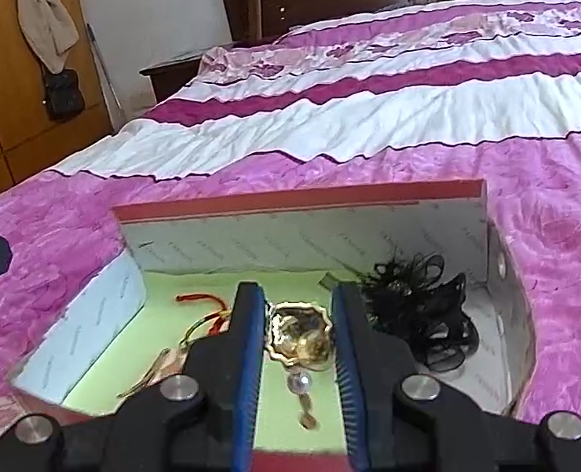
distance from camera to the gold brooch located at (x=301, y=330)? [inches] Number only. 4.5
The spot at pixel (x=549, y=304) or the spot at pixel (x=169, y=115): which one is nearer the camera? spot at pixel (x=549, y=304)
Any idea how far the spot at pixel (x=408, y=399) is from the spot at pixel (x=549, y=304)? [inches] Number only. 9.3
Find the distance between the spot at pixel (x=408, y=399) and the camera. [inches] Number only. 3.0
